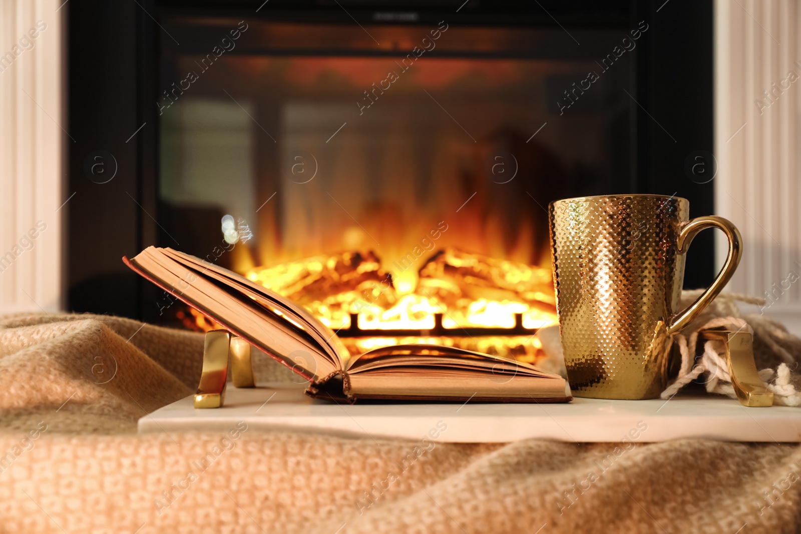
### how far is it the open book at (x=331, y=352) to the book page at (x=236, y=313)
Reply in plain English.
The 3D distance between the open book at (x=331, y=352) and the book page at (x=236, y=313) comes to 53 mm.

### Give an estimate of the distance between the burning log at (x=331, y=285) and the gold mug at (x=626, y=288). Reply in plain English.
The distance from the burning log at (x=331, y=285) to the gold mug at (x=626, y=288) is 505 mm.

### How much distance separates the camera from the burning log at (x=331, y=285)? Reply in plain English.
The camera sees the burning log at (x=331, y=285) at a depth of 864 mm.

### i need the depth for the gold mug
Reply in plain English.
From the viewpoint of this photo, the gold mug is 399 mm away.

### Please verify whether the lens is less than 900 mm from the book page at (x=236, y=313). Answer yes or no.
Yes.

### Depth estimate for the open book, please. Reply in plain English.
In camera coordinates, the open book has a depth of 381 mm.

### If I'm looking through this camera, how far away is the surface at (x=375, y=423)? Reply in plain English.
Seen from the camera, the surface at (x=375, y=423) lies at a depth of 349 mm.

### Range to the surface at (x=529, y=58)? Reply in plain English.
In this image, the depth of the surface at (x=529, y=58) is roughly 892 mm.

